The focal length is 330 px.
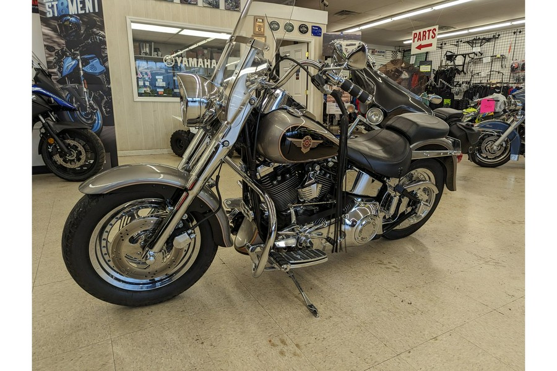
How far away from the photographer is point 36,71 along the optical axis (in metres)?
4.08

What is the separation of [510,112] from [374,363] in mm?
5332

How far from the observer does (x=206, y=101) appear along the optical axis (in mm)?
1384

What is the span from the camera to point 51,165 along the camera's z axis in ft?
12.9

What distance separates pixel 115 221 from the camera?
4.87 ft

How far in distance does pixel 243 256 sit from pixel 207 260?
58 centimetres

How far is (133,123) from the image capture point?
5.79m

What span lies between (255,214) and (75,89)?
3.86 m

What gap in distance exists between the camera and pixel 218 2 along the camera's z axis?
591cm

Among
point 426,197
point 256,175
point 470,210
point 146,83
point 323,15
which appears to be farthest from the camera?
point 323,15

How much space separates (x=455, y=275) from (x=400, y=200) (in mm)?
547

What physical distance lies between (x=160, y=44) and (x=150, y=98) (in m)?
0.98

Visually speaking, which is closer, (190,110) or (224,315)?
(190,110)

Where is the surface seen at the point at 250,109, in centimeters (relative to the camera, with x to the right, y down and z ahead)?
(-12, -33, 145)

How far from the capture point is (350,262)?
7.09ft

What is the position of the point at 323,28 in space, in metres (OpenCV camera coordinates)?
(0.99, -3.47, 7.38)

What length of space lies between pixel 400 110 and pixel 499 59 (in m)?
8.41

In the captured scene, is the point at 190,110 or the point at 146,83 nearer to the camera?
the point at 190,110

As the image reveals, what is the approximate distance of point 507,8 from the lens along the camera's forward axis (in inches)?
340

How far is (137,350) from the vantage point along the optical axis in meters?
1.38

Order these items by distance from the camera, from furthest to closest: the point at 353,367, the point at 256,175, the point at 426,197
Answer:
the point at 426,197
the point at 256,175
the point at 353,367

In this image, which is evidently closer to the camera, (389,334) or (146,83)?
(389,334)

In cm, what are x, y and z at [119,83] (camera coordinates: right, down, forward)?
(-264, -170, 557)
